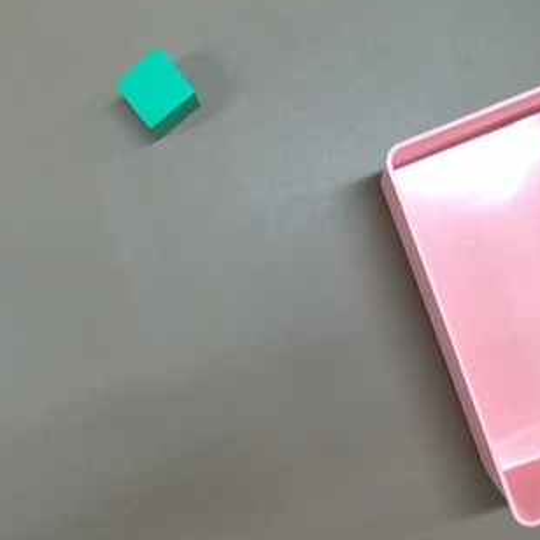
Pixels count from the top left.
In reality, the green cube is 49 mm wide.
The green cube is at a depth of 564 mm.
